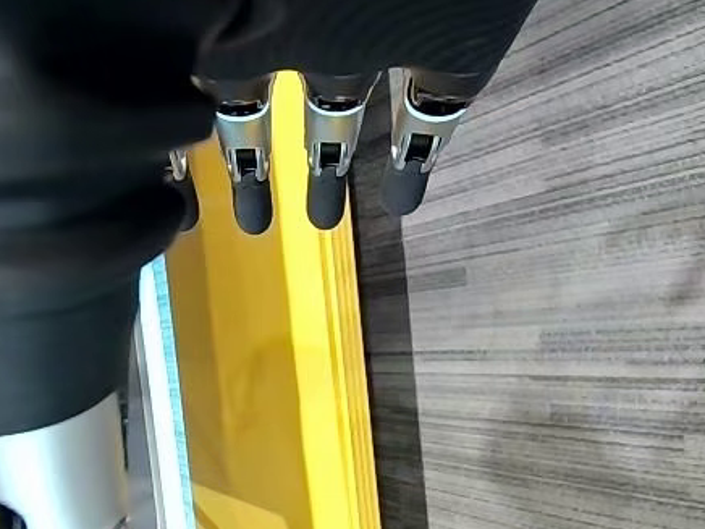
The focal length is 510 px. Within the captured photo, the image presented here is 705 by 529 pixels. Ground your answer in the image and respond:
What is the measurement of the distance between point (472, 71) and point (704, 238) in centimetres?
51.4

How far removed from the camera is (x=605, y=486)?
0.57 m

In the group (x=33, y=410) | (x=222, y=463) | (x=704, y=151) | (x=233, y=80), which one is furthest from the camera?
(x=222, y=463)

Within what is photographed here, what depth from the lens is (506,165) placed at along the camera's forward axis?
0.62 meters

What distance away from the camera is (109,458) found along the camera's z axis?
2.99 inches

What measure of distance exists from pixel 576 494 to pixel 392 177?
56.6 centimetres

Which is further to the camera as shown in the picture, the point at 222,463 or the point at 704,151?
the point at 222,463

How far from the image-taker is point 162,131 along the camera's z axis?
0.06 meters

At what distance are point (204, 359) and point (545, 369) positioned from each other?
0.48 meters

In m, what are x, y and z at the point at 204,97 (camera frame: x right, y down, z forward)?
(-0.018, -0.020, 0.061)

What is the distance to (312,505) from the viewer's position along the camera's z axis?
0.61 m

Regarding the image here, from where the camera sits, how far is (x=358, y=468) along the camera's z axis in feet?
1.89

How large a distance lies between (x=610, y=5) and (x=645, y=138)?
0.441 ft

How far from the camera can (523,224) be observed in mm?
612

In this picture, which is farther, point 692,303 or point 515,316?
point 515,316

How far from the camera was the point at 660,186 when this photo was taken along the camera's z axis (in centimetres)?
52.9

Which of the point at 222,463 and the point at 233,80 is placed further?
the point at 222,463

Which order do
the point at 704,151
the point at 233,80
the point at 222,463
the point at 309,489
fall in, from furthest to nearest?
the point at 222,463 → the point at 309,489 → the point at 704,151 → the point at 233,80

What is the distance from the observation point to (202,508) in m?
0.79

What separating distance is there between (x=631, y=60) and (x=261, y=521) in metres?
0.70

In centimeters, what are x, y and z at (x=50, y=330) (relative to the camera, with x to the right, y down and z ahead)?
(-3.6, 0.8, 5.7)

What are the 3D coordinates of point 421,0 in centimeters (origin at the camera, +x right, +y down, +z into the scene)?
(0.9, -3.4, 7.1)

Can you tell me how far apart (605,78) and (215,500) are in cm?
75.4
